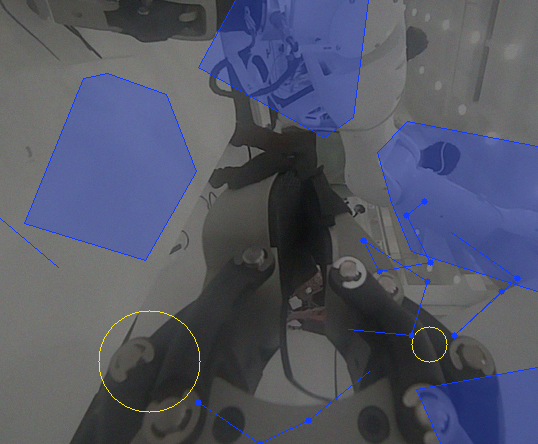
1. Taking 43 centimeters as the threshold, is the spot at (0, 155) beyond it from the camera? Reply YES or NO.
NO
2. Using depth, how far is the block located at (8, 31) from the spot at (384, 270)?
Approximately 30.8 centimeters
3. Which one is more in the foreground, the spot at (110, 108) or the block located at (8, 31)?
The block located at (8, 31)
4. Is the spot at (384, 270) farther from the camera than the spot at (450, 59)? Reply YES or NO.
NO
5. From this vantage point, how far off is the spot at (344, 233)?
Approximately 10.6 centimeters
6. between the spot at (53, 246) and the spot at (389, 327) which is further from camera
The spot at (53, 246)
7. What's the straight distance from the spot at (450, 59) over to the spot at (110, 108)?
Approximately 685.1 centimeters
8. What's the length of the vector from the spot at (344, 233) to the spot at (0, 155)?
Approximately 25.8 centimeters
